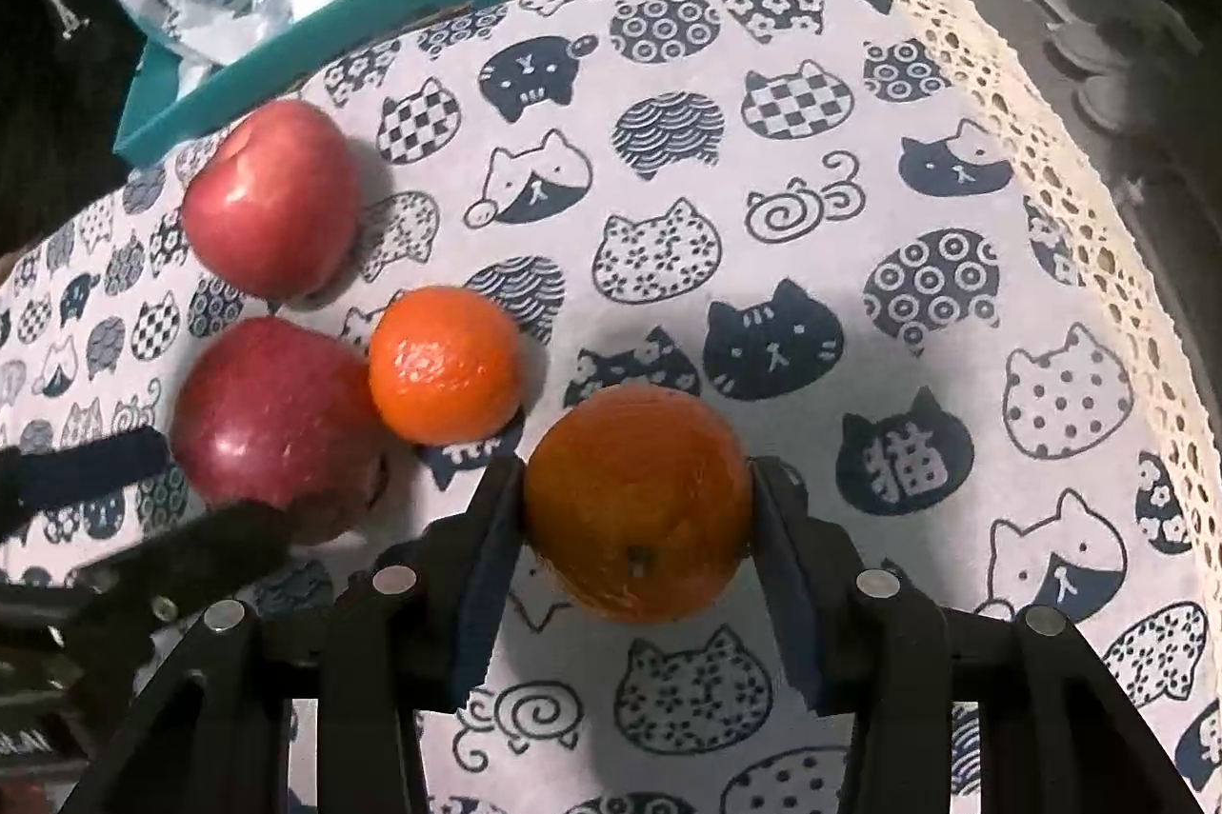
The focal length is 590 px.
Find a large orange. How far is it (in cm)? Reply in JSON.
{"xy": [640, 500], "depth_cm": 9.3}
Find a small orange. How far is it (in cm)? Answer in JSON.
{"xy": [447, 364], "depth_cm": 14.8}
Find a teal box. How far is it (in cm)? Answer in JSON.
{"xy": [316, 33], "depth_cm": 33.3}
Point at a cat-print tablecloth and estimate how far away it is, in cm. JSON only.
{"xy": [945, 243], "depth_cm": 15.5}
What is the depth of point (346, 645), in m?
0.061
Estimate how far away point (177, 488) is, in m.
0.186
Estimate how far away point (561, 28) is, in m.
0.211
